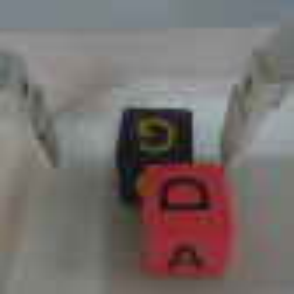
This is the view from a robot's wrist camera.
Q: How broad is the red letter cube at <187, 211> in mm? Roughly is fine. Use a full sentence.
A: To grasp the red letter cube at <187, 211>, the gripper must open about 32 millimeters.
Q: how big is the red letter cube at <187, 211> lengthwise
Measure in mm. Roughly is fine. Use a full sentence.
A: The object referred to as the red letter cube at <187, 211> is roughly 46 millimeters long.
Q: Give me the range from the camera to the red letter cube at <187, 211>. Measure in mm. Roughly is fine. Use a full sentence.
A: The camera's distance to the red letter cube at <187, 211> comes out to 145 millimeters.
